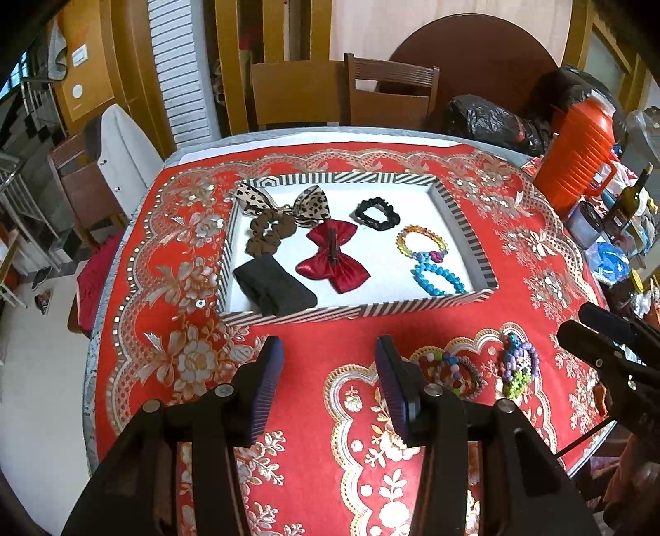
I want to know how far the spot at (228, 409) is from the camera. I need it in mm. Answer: 70 mm.
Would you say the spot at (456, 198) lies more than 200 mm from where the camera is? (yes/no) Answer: Yes.
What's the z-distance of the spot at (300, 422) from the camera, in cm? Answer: 21.4 cm.
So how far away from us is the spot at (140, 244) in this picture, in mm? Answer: 326 mm.
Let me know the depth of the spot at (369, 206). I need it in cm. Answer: 37.5 cm.
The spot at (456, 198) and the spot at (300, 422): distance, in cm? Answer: 44.1 cm.
